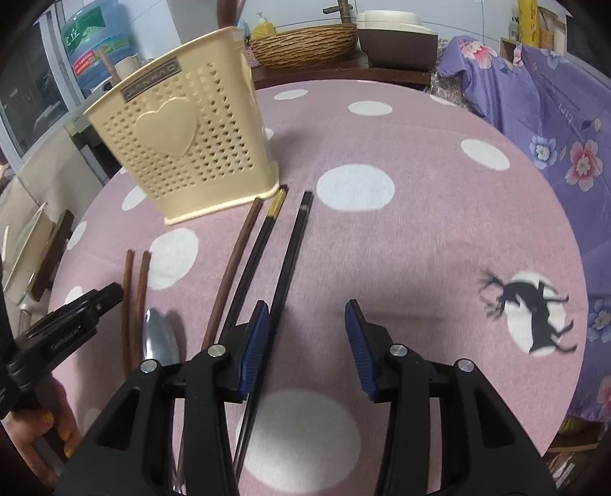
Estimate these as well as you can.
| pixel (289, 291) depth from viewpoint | 0.16 meters |
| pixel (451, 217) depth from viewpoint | 0.17 meters |
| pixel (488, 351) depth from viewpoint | 0.10 meters |
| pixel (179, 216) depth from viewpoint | 0.22 meters |
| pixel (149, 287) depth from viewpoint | 0.18 meters |
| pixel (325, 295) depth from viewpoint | 0.15 meters |
